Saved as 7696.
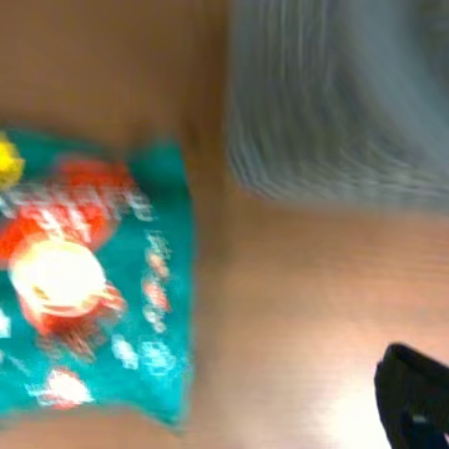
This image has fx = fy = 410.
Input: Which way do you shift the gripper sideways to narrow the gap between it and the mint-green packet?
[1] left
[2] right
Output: 1
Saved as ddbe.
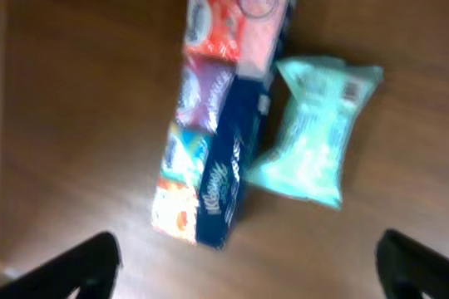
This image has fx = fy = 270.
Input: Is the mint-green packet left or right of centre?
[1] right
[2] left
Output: 1
